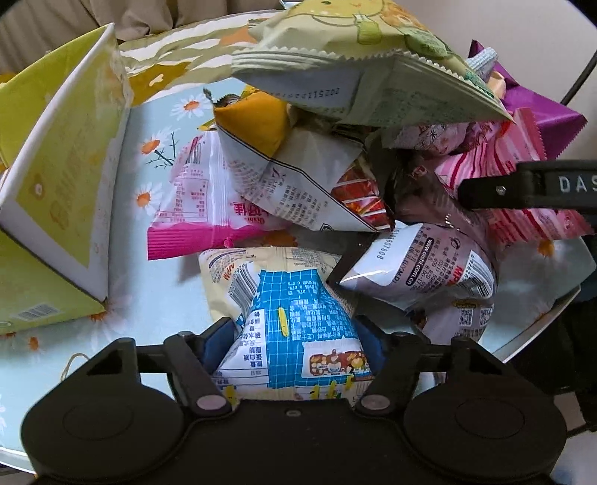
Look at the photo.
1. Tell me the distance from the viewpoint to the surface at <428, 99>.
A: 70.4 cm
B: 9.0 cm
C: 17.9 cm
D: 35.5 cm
B
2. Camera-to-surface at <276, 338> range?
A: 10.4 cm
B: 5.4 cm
A
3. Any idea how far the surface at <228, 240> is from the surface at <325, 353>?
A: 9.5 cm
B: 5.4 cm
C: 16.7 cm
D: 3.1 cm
A
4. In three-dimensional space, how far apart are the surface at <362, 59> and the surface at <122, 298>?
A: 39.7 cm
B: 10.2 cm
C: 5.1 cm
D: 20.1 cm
D
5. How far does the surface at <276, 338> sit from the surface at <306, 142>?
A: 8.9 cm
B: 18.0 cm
A
